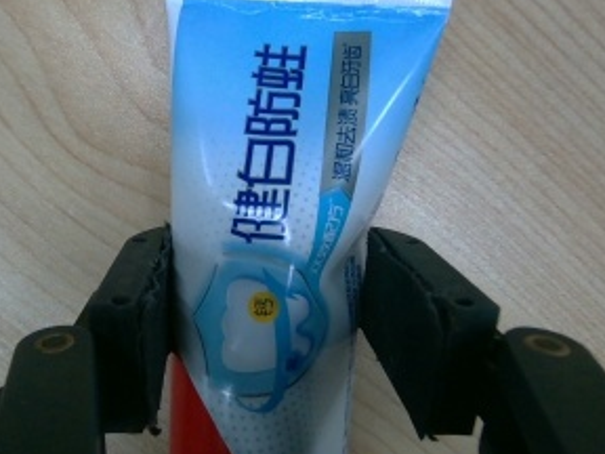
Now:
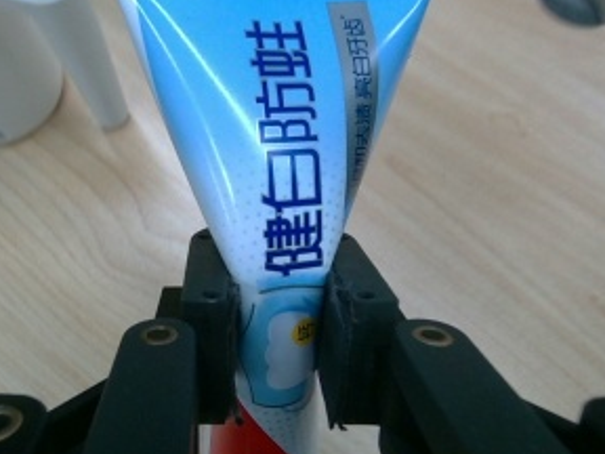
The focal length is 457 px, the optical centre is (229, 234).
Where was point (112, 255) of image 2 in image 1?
[83, 118]
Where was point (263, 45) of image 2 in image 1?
moved
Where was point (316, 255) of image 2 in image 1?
moved
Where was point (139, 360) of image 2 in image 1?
on the gripper
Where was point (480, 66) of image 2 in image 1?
out of view
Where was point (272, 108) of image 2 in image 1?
moved
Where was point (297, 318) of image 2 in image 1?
moved
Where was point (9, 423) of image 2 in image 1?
on the gripper
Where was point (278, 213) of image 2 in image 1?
moved
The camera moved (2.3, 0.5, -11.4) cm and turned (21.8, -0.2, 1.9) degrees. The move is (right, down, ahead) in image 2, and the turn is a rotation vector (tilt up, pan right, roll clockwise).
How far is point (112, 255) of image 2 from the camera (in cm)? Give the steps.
Same point in image 1: (83, 118)
Lens distortion: small
Without the rotation = (83, 118) rotated by (-21.8, 0.2, -1.9) degrees = (87, 299)
Disparity in y = 299 - 255 = 44 px
Pixels from centre = 299 - 234 = 65 px
Depth = (focal length × move down - pixels from centre × move ahead) / disparity = (457 × 0.5 - 65 × (-11.4)) / 44 = (228.5 - (-741)) / 44 = 969.5 / 44 = 22.0 cm
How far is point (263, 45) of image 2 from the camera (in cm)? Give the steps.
Same point in image 1: it moved, so can't triangulate
Depth by eye ≈ 7.6 cm
